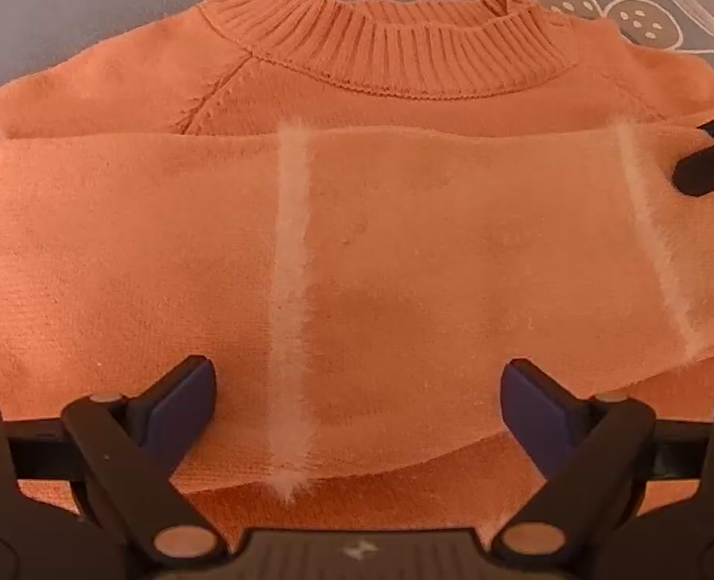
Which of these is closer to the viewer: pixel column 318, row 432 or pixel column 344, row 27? Pixel column 318, row 432.
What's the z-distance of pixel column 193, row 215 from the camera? 18.0 centimetres.
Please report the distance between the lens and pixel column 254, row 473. 14.9 centimetres.
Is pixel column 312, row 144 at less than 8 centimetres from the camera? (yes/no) No.
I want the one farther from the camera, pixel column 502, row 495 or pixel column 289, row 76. Pixel column 289, row 76.
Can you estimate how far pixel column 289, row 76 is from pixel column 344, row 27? 4.1 centimetres.
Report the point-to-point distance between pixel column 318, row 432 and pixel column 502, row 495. 6.2 centimetres.
